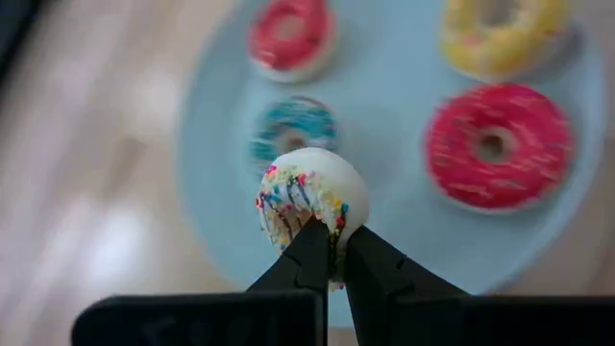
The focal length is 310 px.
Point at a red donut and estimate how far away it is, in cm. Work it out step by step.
Location: (498, 133)
Endpoints: (495, 85), (503, 211)
Size in the image = sqrt((503 - 495)^2 + (211 - 85)^2) = 126 px
Physical size: about 5.1 cm
Distance = focal length * physical size / size in the image = 310 * 5.1 / 126 = 12.5 cm
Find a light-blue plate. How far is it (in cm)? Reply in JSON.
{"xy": [387, 81], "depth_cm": 16.0}
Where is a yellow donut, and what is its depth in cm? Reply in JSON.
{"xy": [492, 53], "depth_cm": 12.5}
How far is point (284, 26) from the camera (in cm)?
17.2
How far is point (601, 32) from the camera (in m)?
0.131
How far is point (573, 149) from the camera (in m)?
0.127
